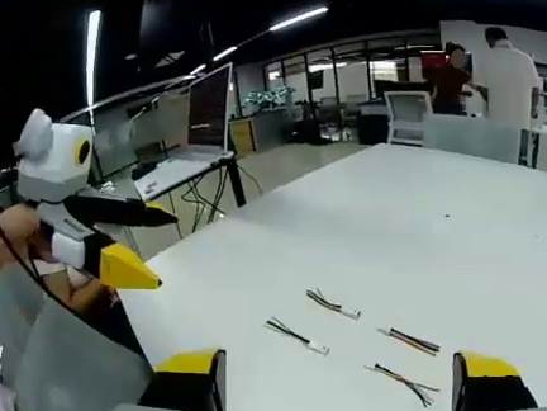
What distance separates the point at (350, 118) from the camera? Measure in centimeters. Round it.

499 cm.

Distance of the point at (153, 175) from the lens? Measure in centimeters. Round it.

77 cm.

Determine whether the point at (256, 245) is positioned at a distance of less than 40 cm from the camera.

No.

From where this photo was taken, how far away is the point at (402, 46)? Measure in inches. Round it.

179 in.

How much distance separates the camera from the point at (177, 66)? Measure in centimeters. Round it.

541 cm.

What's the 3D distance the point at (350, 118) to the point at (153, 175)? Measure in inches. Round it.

192 in.

